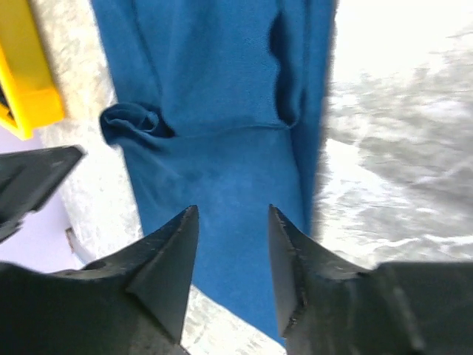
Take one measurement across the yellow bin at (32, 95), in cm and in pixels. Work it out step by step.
Physical span ≈ 15.9 cm
Edges: (32, 16), (32, 136)
Span in pixels = 136 - 16 = 120 px
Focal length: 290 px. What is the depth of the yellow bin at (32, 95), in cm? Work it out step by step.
Distance = focal length × physical span / span in pixels = 290 × 15.9 / 120 = 38.4 cm
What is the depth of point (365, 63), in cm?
14.2
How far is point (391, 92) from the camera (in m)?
0.140
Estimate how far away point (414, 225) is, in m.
0.156
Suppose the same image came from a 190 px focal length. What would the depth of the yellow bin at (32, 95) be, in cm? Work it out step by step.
Distance = focal length × physical span / span in pixels = 190 × 15.9 / 120 = 25.2 cm
